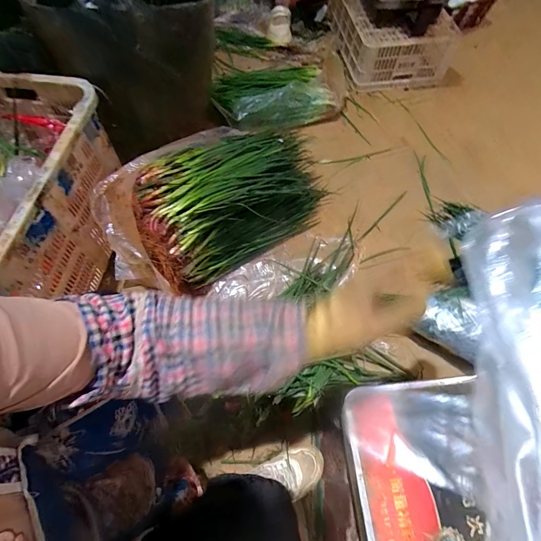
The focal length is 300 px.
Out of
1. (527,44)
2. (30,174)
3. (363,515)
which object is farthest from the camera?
(527,44)

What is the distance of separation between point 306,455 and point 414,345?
39.0 centimetres

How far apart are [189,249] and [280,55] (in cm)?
112.1

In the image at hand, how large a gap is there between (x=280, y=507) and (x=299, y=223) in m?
0.75

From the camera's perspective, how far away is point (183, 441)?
69.8 cm

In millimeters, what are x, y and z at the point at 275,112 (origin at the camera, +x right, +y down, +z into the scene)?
(17, -575, 1105)

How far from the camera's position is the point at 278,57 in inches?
53.10

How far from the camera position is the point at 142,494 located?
1.407ft

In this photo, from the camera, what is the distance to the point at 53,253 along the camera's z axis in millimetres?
681

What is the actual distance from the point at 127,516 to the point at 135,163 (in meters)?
0.70

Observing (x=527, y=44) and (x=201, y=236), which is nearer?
(x=201, y=236)

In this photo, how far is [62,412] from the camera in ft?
1.25

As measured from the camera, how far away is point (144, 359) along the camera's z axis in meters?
0.28

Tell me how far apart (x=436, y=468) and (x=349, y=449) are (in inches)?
7.71

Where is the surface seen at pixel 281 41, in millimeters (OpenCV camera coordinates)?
(47, -1020, 1357)

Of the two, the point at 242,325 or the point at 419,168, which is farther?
the point at 419,168

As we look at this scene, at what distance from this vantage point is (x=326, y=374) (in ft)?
2.52

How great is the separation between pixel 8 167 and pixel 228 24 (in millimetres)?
1304

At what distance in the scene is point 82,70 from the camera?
2.901ft

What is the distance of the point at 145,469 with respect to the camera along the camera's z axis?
447mm

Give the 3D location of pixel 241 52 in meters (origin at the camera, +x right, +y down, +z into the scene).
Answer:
(-0.136, -1.006, 1.406)

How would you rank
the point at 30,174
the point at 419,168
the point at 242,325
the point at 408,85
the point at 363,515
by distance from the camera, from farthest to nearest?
the point at 408,85, the point at 419,168, the point at 30,174, the point at 363,515, the point at 242,325

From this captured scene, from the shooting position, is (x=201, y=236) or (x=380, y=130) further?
(x=380, y=130)
